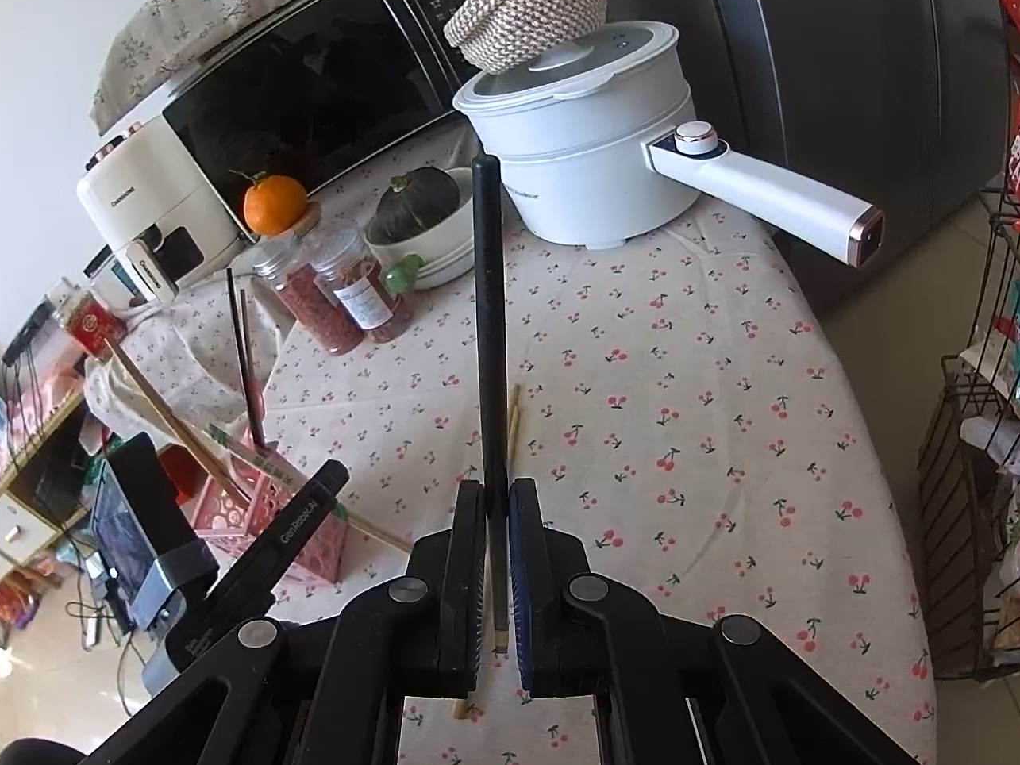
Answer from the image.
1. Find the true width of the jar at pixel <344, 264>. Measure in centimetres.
5.3 cm
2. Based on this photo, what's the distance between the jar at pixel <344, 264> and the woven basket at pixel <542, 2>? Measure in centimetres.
30.6 cm
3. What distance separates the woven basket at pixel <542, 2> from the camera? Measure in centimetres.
33.1 cm
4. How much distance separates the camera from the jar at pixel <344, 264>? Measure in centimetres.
45.0 cm
